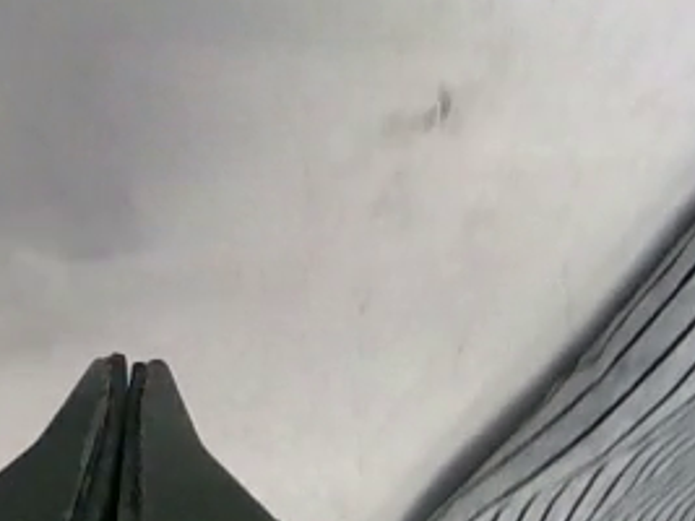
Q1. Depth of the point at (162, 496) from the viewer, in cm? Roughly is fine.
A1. Approximately 9cm.

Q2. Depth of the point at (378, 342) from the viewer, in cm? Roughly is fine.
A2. Approximately 21cm.

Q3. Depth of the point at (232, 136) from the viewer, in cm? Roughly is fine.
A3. Approximately 15cm.

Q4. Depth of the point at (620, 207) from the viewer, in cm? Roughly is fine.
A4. Approximately 20cm.

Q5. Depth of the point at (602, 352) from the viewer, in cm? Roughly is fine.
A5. Approximately 24cm.

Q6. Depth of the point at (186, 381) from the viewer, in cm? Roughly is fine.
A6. Approximately 20cm.

